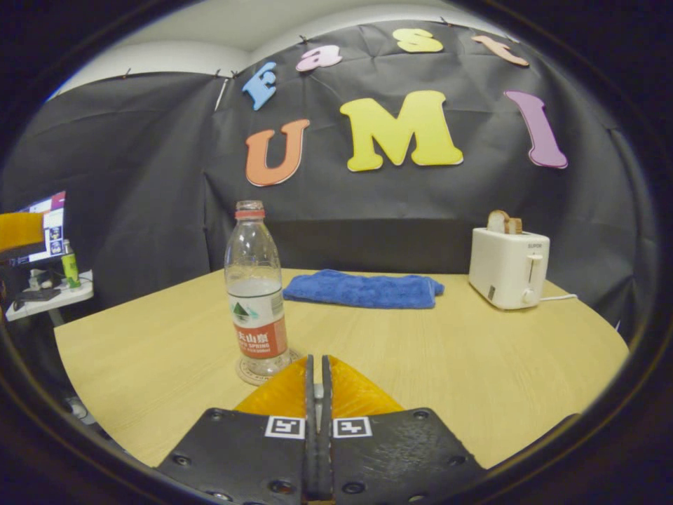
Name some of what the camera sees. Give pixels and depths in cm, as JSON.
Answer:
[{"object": "table", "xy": [445, 365], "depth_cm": 24.4}]

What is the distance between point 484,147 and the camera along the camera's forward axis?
478mm

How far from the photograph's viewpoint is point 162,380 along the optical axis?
0.627 feet

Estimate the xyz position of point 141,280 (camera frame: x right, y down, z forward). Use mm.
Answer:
(-954, 132, 832)

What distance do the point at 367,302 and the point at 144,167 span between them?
126.9 centimetres

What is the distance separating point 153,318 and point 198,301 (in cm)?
14.0

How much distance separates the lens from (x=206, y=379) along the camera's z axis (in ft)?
0.706

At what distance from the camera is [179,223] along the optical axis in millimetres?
859

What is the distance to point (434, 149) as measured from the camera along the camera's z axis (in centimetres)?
55.5

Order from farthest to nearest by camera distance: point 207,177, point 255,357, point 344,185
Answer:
point 207,177
point 344,185
point 255,357

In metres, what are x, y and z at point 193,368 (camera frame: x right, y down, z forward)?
(-0.193, 0.177, 0.233)

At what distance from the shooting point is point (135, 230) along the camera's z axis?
0.815m

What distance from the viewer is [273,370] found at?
0.739ft

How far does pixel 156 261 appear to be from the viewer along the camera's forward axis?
2.773 feet

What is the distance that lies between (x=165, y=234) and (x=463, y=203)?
1162 mm

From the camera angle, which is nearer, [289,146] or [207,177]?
[289,146]

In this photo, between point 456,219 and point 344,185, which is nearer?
point 456,219

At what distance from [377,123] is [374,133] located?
0.041 meters
